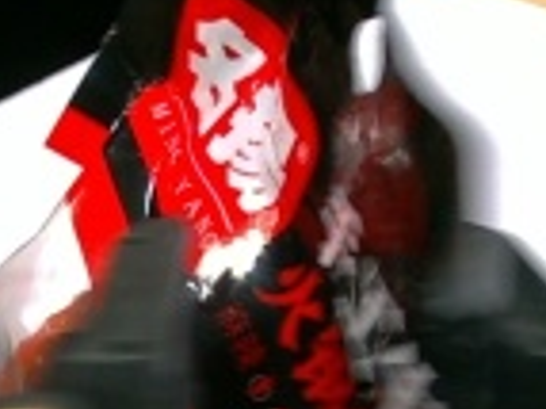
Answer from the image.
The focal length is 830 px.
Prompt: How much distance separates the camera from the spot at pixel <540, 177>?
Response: 383 mm, roughly.

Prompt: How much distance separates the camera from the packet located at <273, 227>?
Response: 101 mm, roughly.

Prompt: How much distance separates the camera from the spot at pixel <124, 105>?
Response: 141 mm, roughly.

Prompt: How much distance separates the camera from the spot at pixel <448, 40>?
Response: 491 mm, roughly.

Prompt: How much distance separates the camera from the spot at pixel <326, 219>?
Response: 95 mm, roughly.

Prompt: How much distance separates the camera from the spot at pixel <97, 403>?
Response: 73 mm, roughly.

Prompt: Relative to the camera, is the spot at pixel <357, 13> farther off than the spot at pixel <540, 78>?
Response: no

